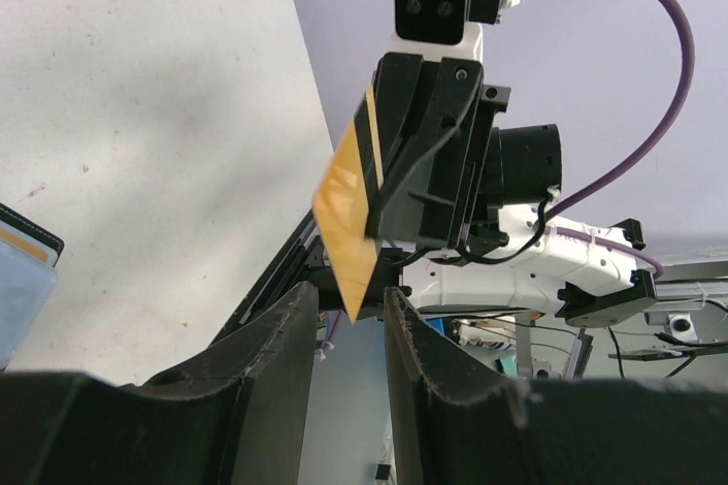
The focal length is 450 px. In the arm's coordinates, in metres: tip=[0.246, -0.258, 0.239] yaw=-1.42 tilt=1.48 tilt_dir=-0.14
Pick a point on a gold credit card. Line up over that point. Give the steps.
Gold credit card: pixel (352, 181)
Spot straight below the gripper: left of the image
Gap right in the image ≈ 0.015 m
Gap up in the image ≈ 0.052 m
Image right, in the arm's axes = (cos(yaw), sin(yaw)) = (cos(-1.42), sin(-1.42)) = (0.150, -0.989)
Image up, in the arm's axes = (-sin(yaw), cos(yaw)) = (0.989, 0.150)
Move = gap right × image right + gap up × image up = 0.015 × (0.150, -0.989) + 0.052 × (0.989, 0.150) = (0.054, -0.007) m
Goal = tip + move = (0.246, -0.258) + (0.054, -0.007) = (0.300, -0.265) m
Length of the move = √(0.054² + (-0.007)²) = 0.054 m
Lined up before the move (within 0.02 m)? 0.054 ≥ 0.02, so no
